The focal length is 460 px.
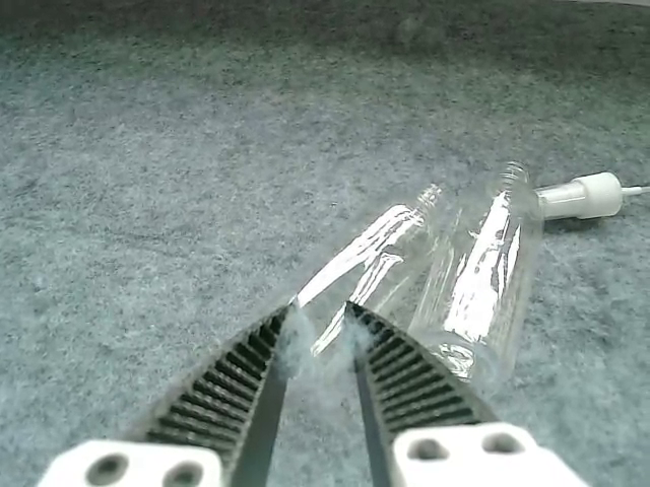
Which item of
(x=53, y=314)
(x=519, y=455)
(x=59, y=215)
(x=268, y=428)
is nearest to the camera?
(x=519, y=455)

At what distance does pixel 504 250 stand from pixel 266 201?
12.7 cm

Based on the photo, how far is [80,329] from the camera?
0.698 feet

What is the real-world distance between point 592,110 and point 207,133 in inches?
9.74

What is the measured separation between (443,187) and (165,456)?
218 millimetres

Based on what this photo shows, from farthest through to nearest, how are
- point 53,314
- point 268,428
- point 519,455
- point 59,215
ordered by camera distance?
point 59,215
point 53,314
point 268,428
point 519,455

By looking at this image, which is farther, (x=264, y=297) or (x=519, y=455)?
(x=264, y=297)

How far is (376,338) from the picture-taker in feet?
0.388

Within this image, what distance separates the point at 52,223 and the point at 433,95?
0.802ft

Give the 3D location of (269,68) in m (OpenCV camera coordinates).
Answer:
(-0.040, -0.126, 0.329)

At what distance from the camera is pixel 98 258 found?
0.236 m

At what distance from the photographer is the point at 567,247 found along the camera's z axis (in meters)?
0.234

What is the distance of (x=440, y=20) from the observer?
0.361 meters

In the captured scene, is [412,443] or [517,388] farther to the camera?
[517,388]

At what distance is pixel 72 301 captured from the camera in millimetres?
221

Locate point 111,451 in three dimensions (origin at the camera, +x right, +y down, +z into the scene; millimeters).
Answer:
(-35, 34, 75)

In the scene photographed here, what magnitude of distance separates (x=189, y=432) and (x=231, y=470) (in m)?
0.014

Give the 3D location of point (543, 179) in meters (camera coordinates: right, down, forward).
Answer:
(0.125, -0.037, 0.262)

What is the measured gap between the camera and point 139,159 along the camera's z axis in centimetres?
27.7

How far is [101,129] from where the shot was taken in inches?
11.58

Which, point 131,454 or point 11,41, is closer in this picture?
point 131,454

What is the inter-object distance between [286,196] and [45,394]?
14.7cm

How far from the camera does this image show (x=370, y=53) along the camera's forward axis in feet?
1.108
